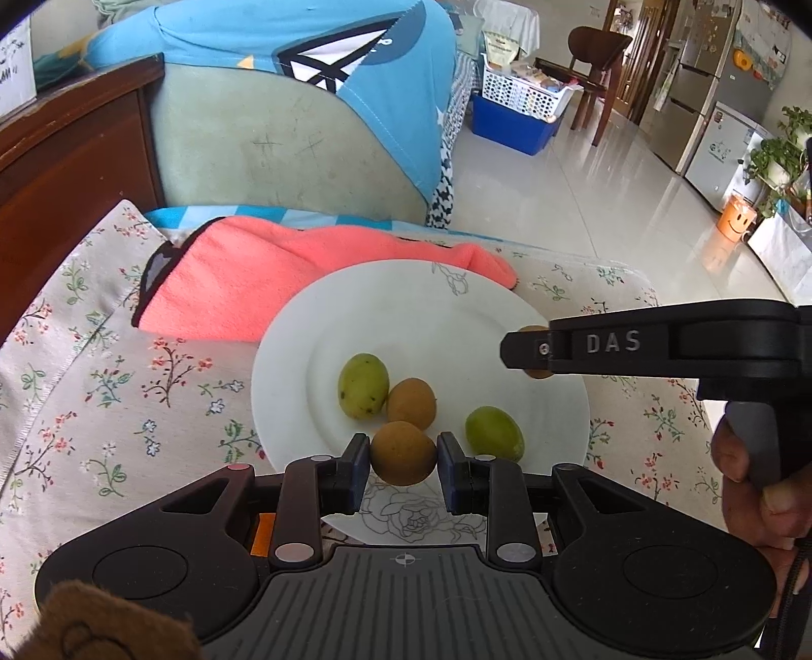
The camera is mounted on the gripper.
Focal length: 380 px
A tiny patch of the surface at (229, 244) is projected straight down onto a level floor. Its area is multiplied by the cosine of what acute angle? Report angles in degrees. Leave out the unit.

12

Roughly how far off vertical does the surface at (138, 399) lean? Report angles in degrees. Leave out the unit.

90

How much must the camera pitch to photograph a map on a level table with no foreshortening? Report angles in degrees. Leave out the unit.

43

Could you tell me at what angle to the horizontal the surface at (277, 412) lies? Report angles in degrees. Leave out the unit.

13

